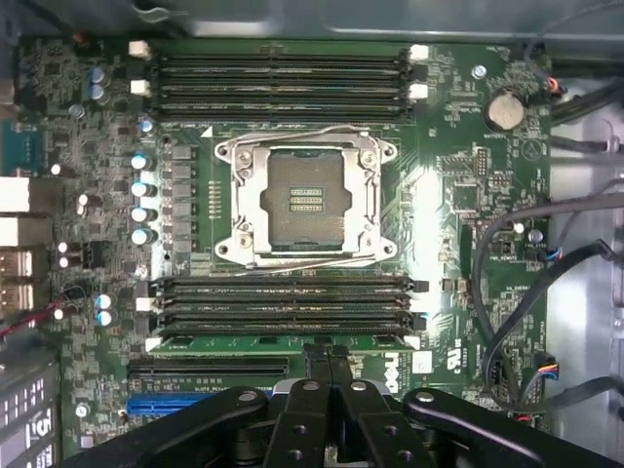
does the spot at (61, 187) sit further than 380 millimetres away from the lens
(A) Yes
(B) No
B
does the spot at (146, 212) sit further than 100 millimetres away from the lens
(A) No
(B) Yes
B
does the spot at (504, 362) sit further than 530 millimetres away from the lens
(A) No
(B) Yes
A
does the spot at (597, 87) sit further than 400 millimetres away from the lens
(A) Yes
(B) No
B
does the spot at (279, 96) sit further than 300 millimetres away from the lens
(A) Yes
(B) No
B
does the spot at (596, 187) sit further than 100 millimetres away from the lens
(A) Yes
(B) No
A
